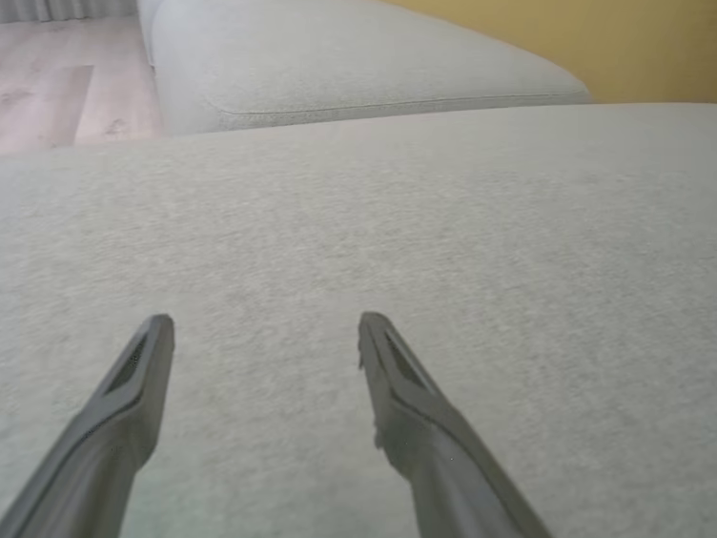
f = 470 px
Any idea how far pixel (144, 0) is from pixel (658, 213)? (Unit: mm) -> 1975 millimetres
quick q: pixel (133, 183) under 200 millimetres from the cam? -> Nope
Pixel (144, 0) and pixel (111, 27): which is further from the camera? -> Pixel (111, 27)
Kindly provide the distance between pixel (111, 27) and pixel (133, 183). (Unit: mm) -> 3042 millimetres
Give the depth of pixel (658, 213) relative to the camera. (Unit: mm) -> 264 millimetres
